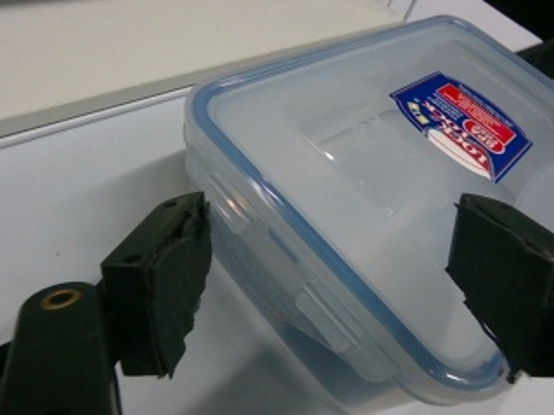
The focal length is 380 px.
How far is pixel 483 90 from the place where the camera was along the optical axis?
0.166 metres

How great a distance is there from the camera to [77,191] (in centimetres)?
16.6

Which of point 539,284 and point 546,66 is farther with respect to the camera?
point 546,66

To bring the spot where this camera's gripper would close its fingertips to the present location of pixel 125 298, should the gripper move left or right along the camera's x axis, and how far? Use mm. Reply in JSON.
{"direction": "left", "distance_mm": 43}

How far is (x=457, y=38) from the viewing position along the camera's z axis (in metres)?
0.193

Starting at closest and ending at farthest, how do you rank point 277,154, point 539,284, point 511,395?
point 539,284 < point 277,154 < point 511,395

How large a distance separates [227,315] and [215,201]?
0.063 metres

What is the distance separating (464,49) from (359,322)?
0.162 metres

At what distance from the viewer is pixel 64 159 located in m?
0.173

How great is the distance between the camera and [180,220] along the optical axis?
0.086 m

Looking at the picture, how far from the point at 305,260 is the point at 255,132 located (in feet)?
0.144

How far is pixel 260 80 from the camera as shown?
0.434 feet

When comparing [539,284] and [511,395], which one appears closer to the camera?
[539,284]

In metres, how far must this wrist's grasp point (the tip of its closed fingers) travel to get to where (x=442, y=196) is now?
0.041

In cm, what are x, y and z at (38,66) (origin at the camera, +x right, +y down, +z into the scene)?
(-11.4, -6.8, 18.5)

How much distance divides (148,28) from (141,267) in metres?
0.200

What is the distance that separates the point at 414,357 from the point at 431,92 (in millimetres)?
111

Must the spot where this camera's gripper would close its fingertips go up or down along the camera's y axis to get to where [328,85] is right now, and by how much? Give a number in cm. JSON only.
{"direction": "up", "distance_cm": 5.3}

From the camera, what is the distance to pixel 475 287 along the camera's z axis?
0.276 feet

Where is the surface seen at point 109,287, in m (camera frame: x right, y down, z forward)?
(-0.030, 0.015, 0.070)

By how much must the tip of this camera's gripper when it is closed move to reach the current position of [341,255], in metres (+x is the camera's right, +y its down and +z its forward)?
(0.002, 0.005, -0.014)

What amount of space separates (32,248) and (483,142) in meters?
0.178

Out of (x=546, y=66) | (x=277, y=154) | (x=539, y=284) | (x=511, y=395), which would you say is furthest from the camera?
(x=546, y=66)

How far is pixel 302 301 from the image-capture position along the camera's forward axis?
0.112 meters

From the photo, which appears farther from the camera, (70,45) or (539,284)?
(70,45)

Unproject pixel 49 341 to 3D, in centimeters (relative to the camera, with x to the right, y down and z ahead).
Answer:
(-3.4, 2.0, 5.8)

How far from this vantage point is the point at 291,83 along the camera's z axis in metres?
0.135
